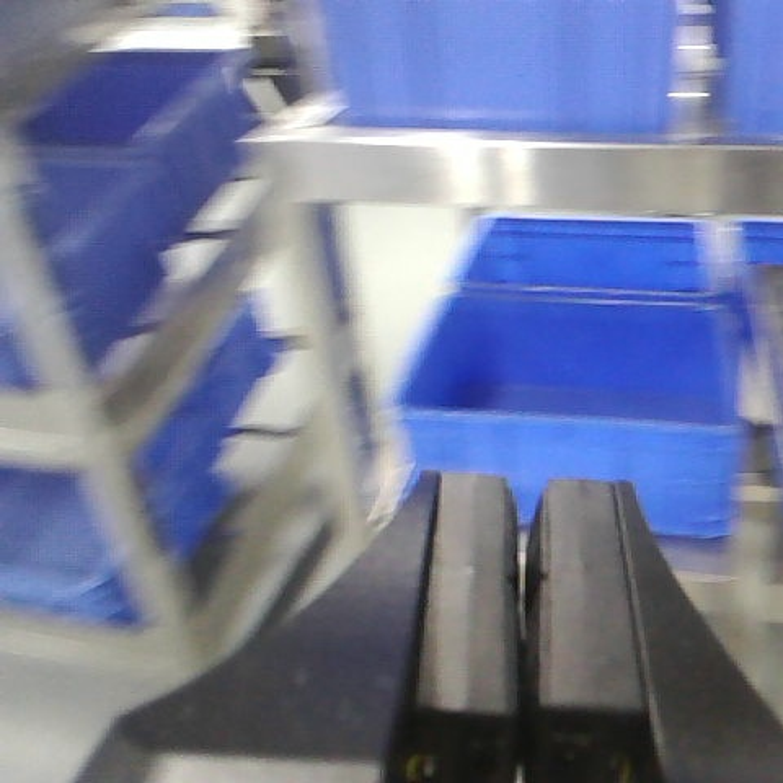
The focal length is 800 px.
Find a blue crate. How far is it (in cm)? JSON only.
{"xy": [560, 66], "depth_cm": 64.8}
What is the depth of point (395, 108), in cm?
69.0
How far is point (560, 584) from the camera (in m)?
0.090
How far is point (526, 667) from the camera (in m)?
0.086
